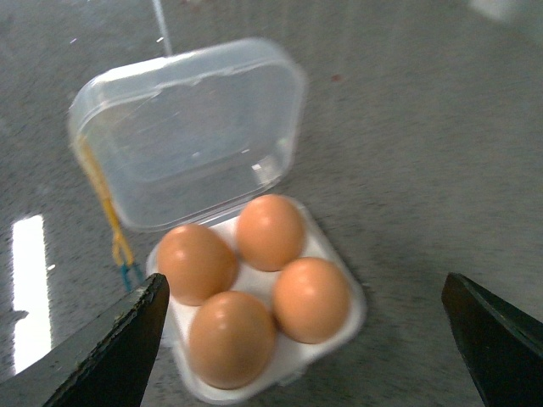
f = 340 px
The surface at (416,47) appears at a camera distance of 43 centimetres.
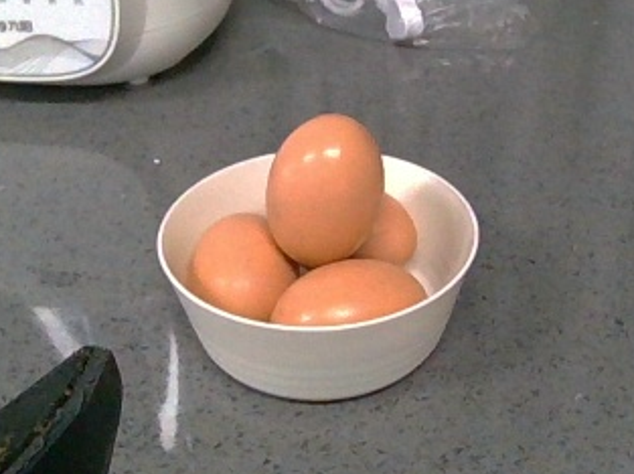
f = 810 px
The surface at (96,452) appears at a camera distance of 10 centimetres.
